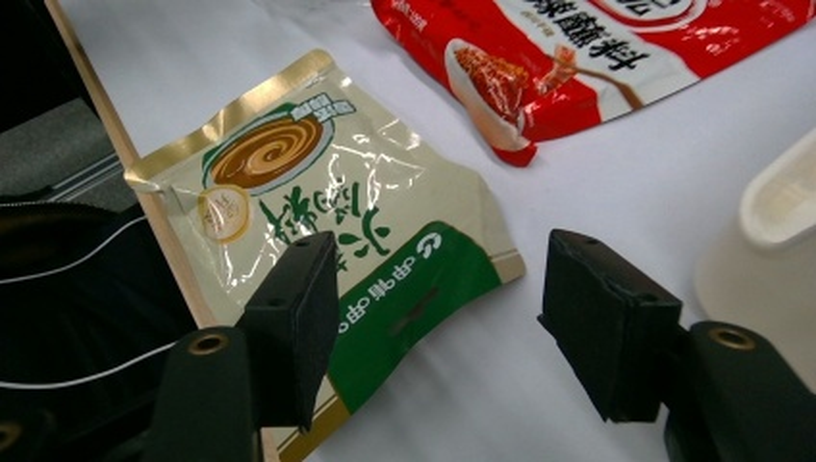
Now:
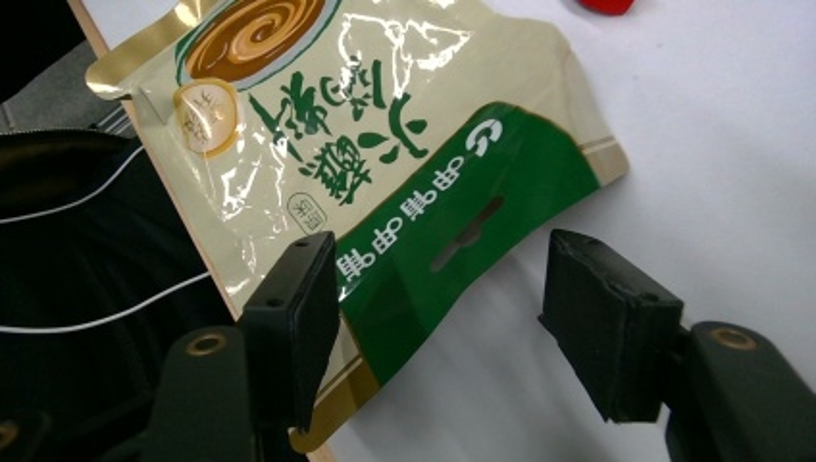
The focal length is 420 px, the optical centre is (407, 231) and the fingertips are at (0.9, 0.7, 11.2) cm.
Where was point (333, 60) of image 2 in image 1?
[324, 179]
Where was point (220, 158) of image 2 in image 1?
[231, 245]
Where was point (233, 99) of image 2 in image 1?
[247, 201]
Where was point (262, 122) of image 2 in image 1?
[267, 220]
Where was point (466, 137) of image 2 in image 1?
[417, 244]
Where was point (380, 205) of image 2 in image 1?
[353, 288]
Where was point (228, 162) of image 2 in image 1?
[237, 248]
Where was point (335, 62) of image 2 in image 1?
[325, 181]
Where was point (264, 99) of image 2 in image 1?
[271, 203]
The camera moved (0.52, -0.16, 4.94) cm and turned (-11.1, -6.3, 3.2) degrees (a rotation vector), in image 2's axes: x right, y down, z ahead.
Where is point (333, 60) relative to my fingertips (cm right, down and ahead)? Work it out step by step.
Match in image 1: (324, 179)
Lens distortion: small
Corrected for the turn = (324, 179) rotated by (11.1, 6.3, -3.2) degrees = (364, 98)
Shift in y = 98 - 60 = 38 px
Pixels from centre = 98 - 231 = -133 px
Depth = (focal length * move down - pixels from centre * move ahead) / shift = (420 * (-0.16) - (-133) * 4.94) / 38 = (-67.2 - (-657.02)) / 38 = 589.82 / 38 = 15.5 cm
Right of the camera = (x - centre x) * depth / focal length = (333 - 407) * 15.5 / 420 = -2.7 cm
Down from the camera = (y - centre y) * depth / focal length = (60 - 231) * 15.5 / 420 = -6.3 cm
From the fingertips = (right, down, depth) - fingertips = (-2.7, -6.3, 15.5) - (0.9, 0.7, 11.2) = (-3.6, -7.0, 4.3) cm
Between the fingers? no
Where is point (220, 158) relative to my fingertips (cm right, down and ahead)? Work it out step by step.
Match in image 1: (231, 245)
Lens distortion: small
Corrected for the turn = (231, 245) rotated by (11.1, 6.3, -3.2) degrees = (281, 172)
Shift in x = 281 - 220 = 61 px
Pixels from centre = 281 - 407 = -126 px
Depth = (focal length * move right - pixels from centre * move ahead) / shift = (420 * 0.52 - (-126) * 4.94) / 61 = (218.4 - (-622.44)) / 61 = 840.84 / 61 = 13.8 cm
Right of the camera = (x - centre x) * depth / focal length = (220 - 407) * 13.8 / 420 = -6.1 cm
Down from the camera = (y - centre y) * depth / focal length = (158 - 231) * 13.8 / 420 = -2.4 cm
From the fingertips = (right, down, depth) - fingertips = (-6.1, -2.4, 13.8) - (0.9, 0.7, 11.2) = (-7.0, -3.1, 2.6) cm
Between the fingers? no
